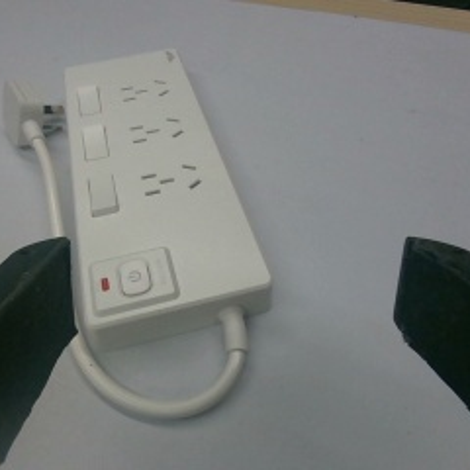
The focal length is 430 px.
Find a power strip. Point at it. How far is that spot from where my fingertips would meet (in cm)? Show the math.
Where the fingertips would meet: pixel (228, 259), depth ≈ 11.2 cm
Power strip: pixel (171, 267), depth ≈ 20.0 cm
Forward = object depth - fingertip depth = 20.0 - 11.2 = 8.8 cm
Right of the fingertips ≈ -2.0 cm
Down from the fingertips ≈ 0.9 cm
Straight-line distance = √(forward² + right² + down²) = √(8.8² + (-2.0)² + 0.9²) = 9.1 cm
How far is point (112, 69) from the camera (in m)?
0.305
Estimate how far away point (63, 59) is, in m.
0.366
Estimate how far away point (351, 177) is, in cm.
26.5
